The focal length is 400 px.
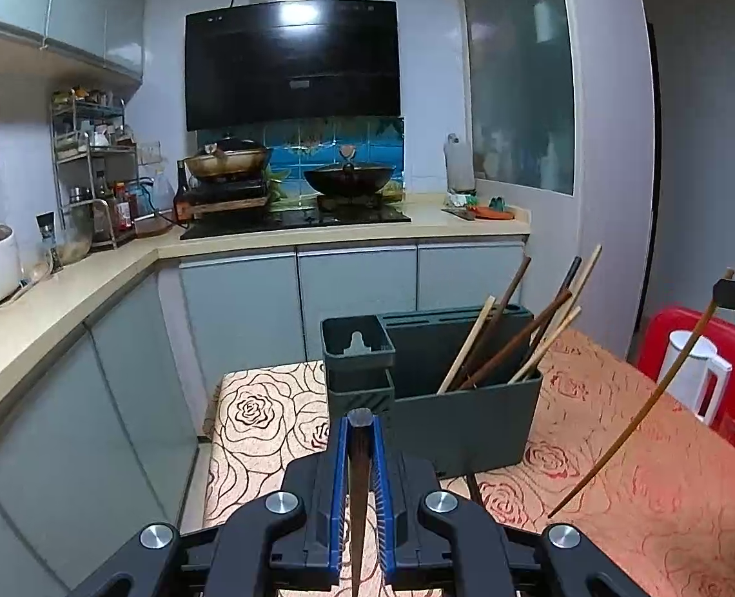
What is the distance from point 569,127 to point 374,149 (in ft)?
2.893

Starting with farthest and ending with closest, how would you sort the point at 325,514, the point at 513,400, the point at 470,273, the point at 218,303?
1. the point at 470,273
2. the point at 218,303
3. the point at 513,400
4. the point at 325,514

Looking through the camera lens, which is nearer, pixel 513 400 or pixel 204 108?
pixel 513 400

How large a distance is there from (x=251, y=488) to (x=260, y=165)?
1.166 meters

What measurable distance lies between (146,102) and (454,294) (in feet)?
4.940

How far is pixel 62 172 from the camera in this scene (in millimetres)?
1040

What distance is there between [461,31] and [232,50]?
1.005 meters

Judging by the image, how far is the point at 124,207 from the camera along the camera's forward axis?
1269 millimetres

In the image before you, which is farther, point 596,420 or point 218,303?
point 218,303

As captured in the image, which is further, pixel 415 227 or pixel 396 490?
pixel 415 227

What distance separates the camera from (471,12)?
1.379m

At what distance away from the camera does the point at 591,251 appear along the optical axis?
1.003 m

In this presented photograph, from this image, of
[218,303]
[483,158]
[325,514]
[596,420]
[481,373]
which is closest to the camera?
[325,514]

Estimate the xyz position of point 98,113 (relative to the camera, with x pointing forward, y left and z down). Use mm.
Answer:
(1121, 990, -722)

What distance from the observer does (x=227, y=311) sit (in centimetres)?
118.9

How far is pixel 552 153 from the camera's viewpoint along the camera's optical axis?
106.5 centimetres

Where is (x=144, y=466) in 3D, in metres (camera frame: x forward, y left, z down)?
(0.839, 0.576, 0.424)

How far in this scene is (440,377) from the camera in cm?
38.5

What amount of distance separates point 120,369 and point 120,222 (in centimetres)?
71.3

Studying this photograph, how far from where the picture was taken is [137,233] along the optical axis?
4.221 feet

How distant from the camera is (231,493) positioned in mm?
364

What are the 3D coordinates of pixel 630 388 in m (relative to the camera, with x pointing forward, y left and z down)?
(0.515, -0.416, 0.132)

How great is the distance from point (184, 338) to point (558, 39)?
1497 mm
